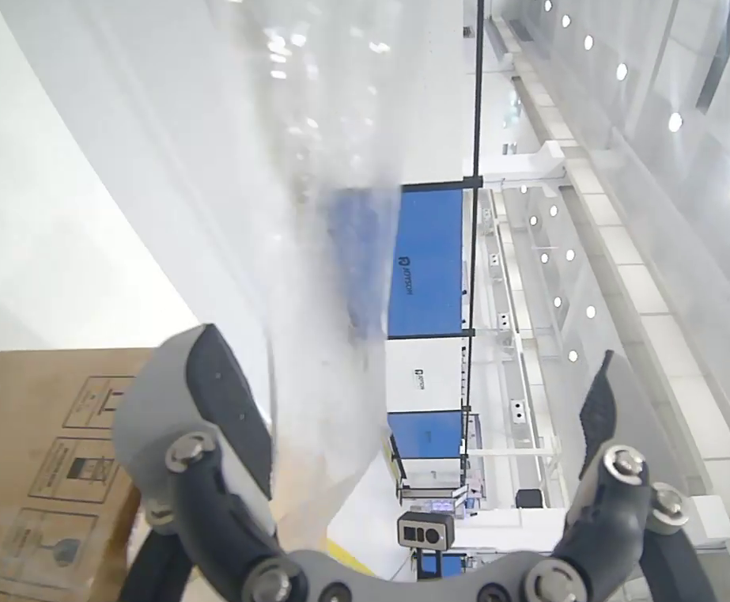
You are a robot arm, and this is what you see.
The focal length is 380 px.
Depth-wise, the spot at pixel (519, 225) or the spot at pixel (689, 2): which comes first? -> the spot at pixel (689, 2)
Which is at less depth: the spot at pixel (79, 531) or the spot at pixel (413, 389)? -> the spot at pixel (79, 531)
How far does the spot at pixel (413, 389) sit from the spot at pixel (136, 276)? -> approx. 3.91 m
The spot at pixel (689, 2) from the spot at pixel (689, 270), distance? -> approx. 4.57 m
Report the depth value at the spot at pixel (136, 276). -> approx. 0.42 m
What's the camera depth reading for the spot at pixel (38, 148)? -> approx. 0.33 m
